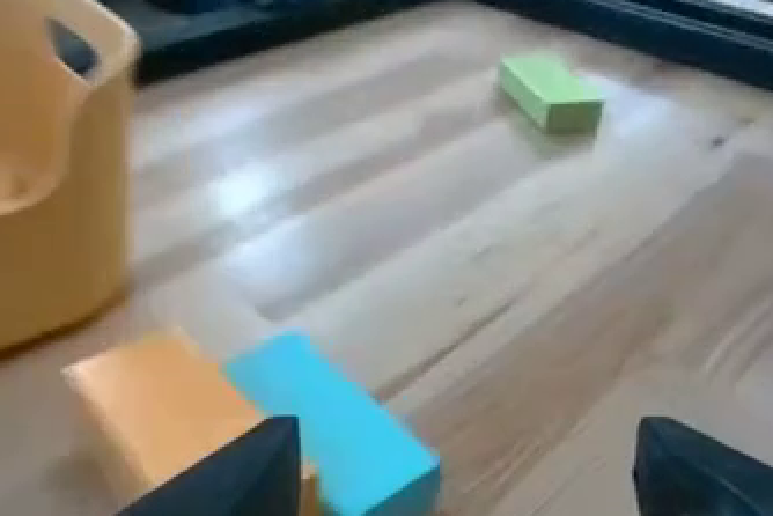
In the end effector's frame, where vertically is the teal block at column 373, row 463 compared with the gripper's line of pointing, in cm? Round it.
3 cm down
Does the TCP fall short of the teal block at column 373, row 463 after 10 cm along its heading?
nope
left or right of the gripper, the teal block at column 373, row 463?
left
